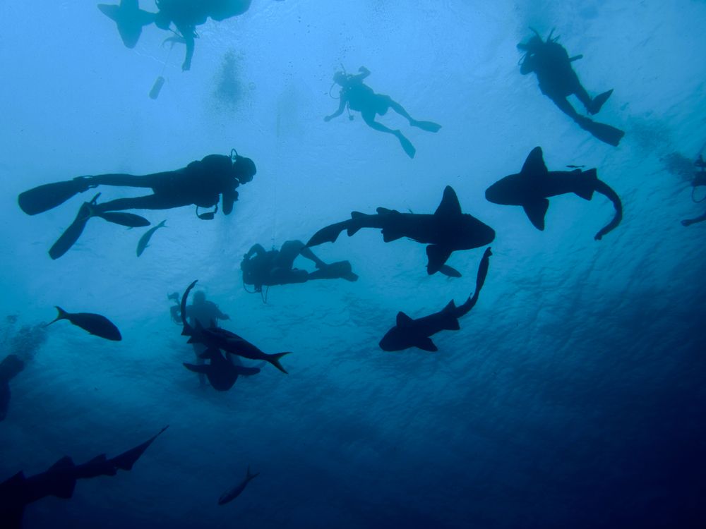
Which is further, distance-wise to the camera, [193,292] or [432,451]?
[432,451]

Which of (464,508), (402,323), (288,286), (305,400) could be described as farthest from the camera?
(464,508)

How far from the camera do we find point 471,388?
22312mm

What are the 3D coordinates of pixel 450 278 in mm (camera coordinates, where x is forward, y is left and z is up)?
(18391, -4723, -704)

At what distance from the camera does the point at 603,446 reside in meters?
25.5

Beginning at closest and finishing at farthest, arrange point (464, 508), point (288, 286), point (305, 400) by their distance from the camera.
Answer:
point (288, 286)
point (305, 400)
point (464, 508)

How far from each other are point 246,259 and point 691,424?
3153 centimetres

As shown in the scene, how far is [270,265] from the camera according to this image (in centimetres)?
1033

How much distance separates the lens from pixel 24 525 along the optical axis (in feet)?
81.8

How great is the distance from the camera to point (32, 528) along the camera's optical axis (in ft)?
83.5

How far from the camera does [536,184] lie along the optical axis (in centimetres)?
493

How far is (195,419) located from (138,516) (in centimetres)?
1181

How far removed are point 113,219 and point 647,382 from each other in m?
29.8

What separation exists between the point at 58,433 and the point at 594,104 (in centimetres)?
3116

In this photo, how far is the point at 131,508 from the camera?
26.9 meters

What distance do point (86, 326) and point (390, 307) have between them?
15.5 meters

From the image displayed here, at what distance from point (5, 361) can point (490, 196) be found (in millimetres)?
22513

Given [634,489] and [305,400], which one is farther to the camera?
[634,489]

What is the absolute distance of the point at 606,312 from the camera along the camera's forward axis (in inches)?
807

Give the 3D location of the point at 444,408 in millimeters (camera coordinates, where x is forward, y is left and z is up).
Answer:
(23016, -5567, -8790)

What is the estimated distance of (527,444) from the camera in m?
24.5

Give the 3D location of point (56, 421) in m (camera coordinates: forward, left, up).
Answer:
(22.75, 17.82, -9.45)

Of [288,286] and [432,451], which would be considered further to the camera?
[432,451]
